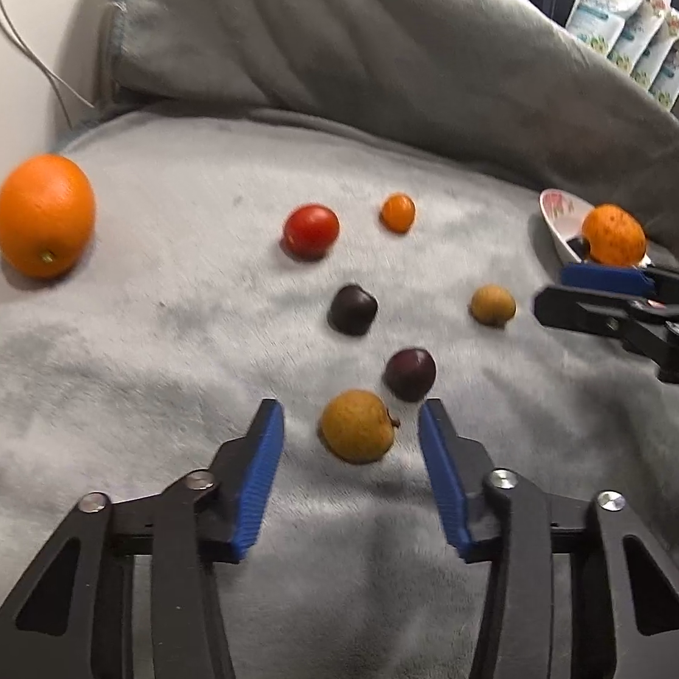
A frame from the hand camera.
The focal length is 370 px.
1. Would the big orange near 46,199 have to move rightward in the image to sit directly above or below the tomato near 309,227?
Yes
2. If the big orange near 46,199 gets towed away from the middle of the image, which side goes first, left or right?
Left
3. Would the tomato near 309,227 need a longer hook than the big orange near 46,199 to pull it in to the camera?
Yes
